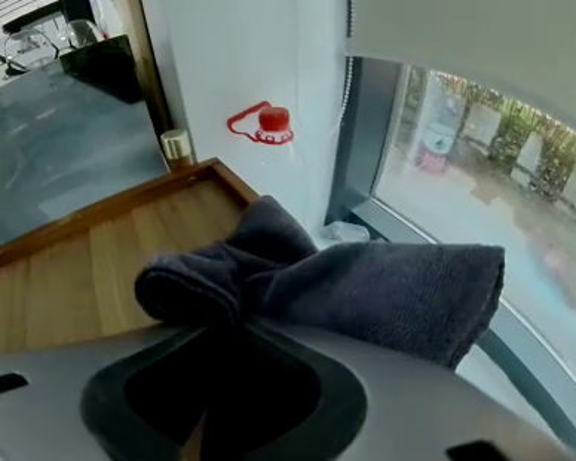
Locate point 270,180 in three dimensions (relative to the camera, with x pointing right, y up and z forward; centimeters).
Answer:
(-2.4, 7.3, 32.1)

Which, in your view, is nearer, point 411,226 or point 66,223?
point 66,223

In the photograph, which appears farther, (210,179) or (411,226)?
(411,226)

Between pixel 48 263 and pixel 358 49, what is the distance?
1.276ft

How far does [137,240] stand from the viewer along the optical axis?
14.3 centimetres

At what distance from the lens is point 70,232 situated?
0.431 ft

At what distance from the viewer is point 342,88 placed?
296 millimetres

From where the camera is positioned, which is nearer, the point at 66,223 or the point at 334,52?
the point at 66,223

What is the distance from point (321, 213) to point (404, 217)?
190mm

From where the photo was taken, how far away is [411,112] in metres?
0.418

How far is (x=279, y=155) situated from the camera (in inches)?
11.97

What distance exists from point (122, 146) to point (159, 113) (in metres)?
0.101

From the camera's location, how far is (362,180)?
45.1cm

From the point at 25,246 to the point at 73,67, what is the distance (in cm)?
16.0

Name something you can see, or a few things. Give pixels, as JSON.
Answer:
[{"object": "cloth", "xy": [357, 278]}]

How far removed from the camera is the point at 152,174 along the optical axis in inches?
7.81

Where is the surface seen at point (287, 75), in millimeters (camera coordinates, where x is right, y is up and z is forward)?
(7, 184, 232)

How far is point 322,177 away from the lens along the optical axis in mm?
402
